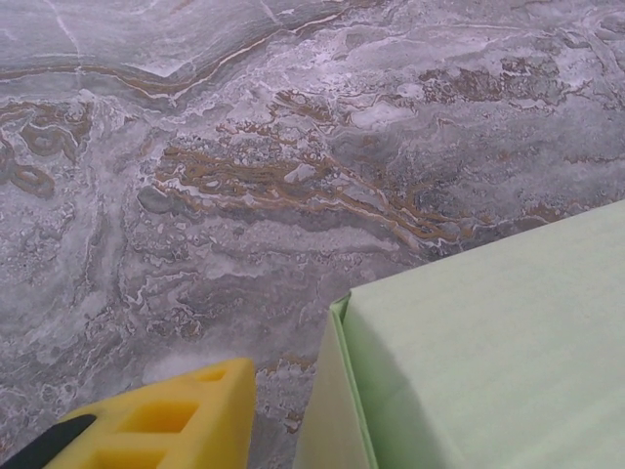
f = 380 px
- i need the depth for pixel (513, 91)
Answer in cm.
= 24.8
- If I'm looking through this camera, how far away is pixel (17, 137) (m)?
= 0.160
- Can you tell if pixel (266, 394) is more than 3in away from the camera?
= Yes.
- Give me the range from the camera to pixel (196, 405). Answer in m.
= 0.069
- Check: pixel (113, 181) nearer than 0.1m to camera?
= No.
